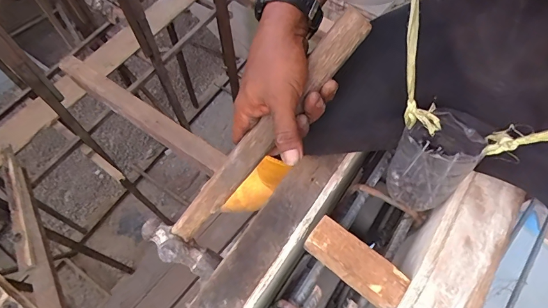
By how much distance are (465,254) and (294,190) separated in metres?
0.180

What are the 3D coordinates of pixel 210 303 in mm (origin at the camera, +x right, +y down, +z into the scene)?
(-64, 149, 377)

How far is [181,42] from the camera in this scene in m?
2.422

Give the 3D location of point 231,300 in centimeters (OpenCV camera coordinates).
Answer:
(-4.3, 14.6, 37.9)

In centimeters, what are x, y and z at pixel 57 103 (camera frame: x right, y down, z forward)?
(-110.2, -25.6, 185.8)

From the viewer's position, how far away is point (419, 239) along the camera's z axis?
0.435 metres

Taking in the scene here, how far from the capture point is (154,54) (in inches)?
82.17

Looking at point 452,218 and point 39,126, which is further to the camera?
point 39,126

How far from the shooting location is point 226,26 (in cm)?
254.3

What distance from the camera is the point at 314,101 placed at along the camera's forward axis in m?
0.342

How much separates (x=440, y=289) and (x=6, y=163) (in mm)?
2228

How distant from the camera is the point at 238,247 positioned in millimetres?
400

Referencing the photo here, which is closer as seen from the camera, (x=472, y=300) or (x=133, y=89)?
(x=472, y=300)

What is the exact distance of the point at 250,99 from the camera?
341mm

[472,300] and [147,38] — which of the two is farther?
[147,38]

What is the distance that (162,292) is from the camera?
1.642m

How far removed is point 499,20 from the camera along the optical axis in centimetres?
34.3

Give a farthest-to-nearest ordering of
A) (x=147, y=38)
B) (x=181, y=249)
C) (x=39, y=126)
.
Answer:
1. (x=39, y=126)
2. (x=147, y=38)
3. (x=181, y=249)

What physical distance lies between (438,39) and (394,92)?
0.063 m

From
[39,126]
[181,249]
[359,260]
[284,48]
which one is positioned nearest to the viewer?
[284,48]

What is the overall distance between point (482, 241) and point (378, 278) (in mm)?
108

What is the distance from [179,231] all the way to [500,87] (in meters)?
0.349

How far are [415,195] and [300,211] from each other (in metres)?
0.124
